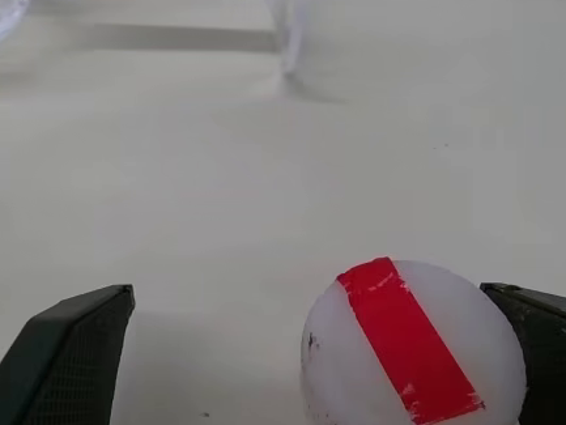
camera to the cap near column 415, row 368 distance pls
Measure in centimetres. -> 7.8 cm
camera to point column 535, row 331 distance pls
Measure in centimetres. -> 8.1 cm
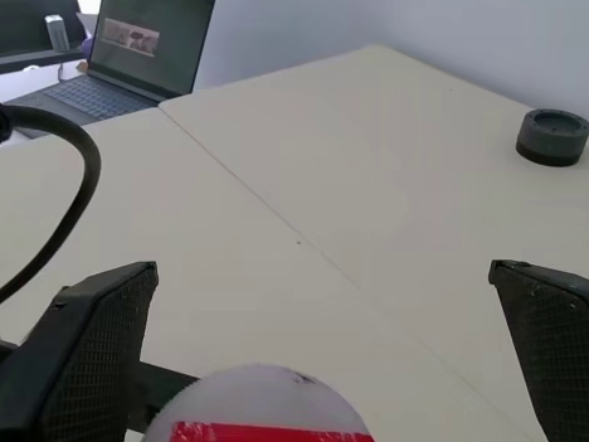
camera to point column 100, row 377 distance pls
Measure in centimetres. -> 7.2 cm
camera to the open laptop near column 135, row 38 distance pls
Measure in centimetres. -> 96.1 cm
